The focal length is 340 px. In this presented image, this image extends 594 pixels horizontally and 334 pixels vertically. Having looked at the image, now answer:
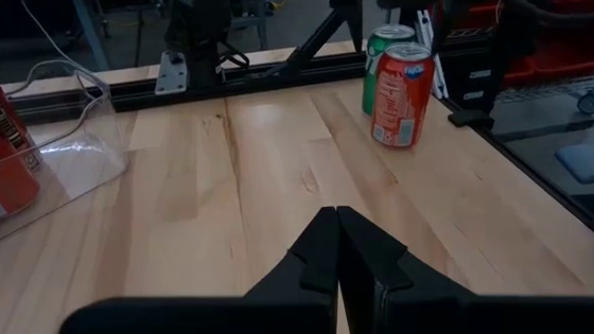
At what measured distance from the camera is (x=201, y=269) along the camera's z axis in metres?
0.322

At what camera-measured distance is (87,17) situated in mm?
2257

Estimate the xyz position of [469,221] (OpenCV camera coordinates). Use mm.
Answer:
(178, 56, 352)

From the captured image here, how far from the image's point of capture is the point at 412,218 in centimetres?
35.8

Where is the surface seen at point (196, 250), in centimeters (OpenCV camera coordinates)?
(-9.8, 8.2, 33.9)

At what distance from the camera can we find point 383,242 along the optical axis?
0.078 m

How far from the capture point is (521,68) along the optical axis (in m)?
1.756

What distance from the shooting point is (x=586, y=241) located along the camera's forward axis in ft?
1.071

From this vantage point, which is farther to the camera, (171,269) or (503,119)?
(503,119)

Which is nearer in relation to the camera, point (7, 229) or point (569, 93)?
point (7, 229)

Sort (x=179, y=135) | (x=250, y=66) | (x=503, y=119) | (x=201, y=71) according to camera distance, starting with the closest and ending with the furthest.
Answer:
1. (x=179, y=135)
2. (x=201, y=71)
3. (x=250, y=66)
4. (x=503, y=119)

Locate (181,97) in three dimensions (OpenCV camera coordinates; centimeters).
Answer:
(-19.0, -11.6, 56.8)

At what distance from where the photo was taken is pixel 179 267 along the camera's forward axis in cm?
32.5

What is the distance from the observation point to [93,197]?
1.328ft

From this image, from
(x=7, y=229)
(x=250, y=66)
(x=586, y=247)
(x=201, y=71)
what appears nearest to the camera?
(x=586, y=247)

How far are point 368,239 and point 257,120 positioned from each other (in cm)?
45.6

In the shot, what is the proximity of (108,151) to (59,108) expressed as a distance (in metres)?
0.183

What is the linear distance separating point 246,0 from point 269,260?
135.65 inches

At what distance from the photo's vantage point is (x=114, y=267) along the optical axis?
32.7 centimetres

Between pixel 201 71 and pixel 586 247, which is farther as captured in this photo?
pixel 201 71

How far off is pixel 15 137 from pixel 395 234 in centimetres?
44.4

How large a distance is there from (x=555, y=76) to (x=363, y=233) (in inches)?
90.77

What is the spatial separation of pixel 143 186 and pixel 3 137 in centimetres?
14.6
